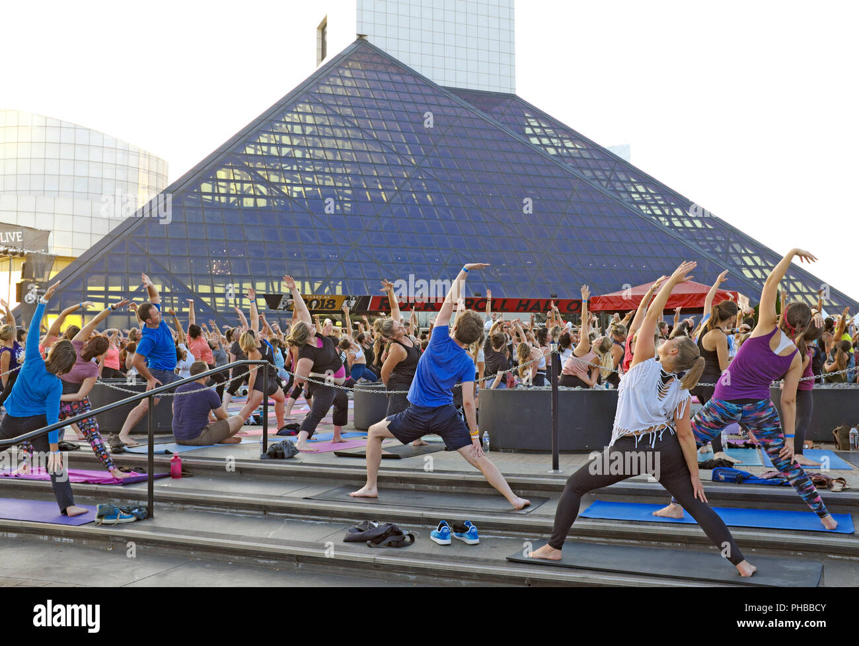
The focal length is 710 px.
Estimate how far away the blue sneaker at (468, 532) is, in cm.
530.9
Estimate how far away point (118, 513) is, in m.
6.082
